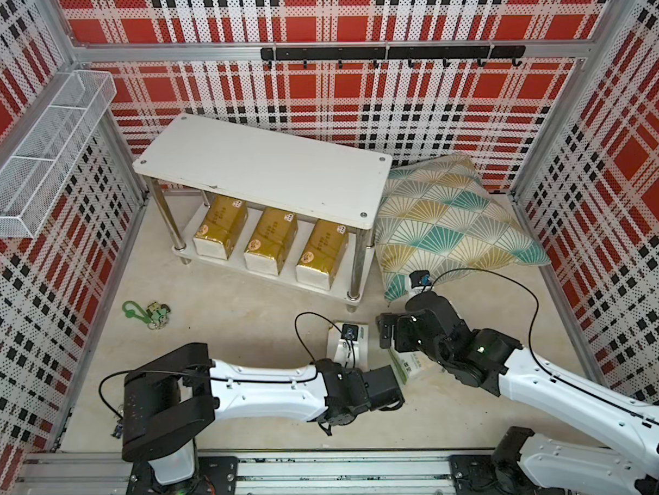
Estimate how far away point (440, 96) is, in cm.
104.1
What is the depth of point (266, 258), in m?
0.92
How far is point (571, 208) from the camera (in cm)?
103.8
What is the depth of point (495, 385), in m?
0.55
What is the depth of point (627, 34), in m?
0.85
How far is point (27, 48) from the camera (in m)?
0.80
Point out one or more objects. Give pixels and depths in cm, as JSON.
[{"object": "white two-tier shelf", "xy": [298, 213], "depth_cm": 73.9}, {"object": "green figure keychain", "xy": [156, 316], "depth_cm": 95.4}, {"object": "green gold patterned cushion", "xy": [438, 216], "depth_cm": 95.3}, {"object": "white wire mesh basket", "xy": [16, 205], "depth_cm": 69.4}]
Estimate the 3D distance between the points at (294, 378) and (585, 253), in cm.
83.9
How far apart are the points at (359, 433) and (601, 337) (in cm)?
61.6
